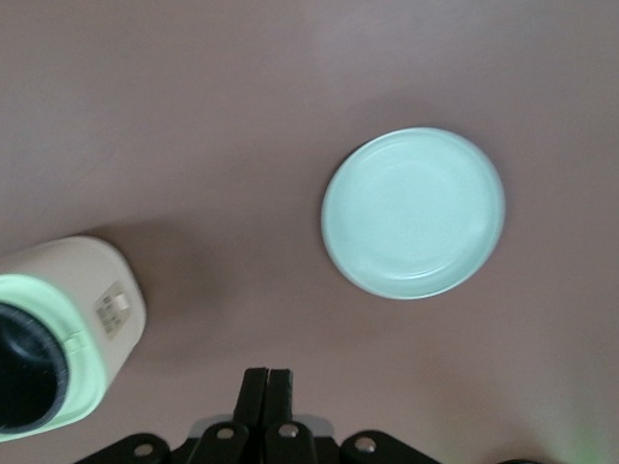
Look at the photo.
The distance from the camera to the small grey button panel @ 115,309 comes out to 49.3 cm.
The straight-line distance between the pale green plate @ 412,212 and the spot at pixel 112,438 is 52.1 cm.
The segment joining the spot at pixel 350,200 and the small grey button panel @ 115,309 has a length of 28.4 cm.
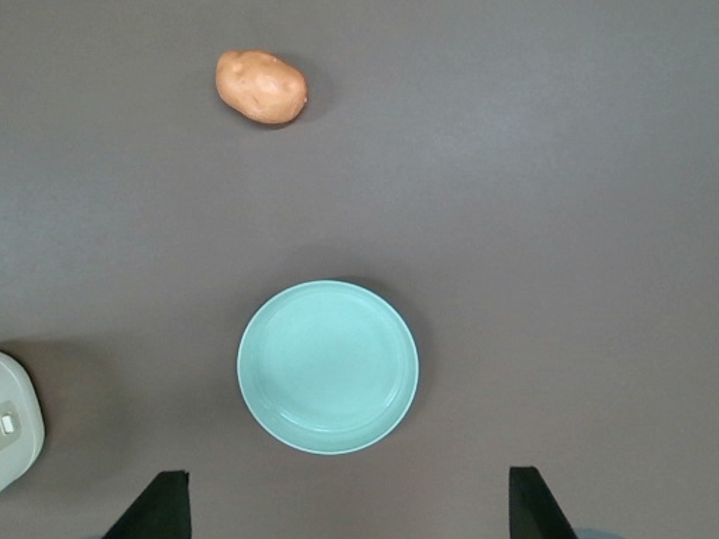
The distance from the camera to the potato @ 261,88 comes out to 53.9 cm.
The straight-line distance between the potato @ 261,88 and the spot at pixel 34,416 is 44.7 cm.
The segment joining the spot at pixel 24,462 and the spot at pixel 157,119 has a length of 40.6 cm.
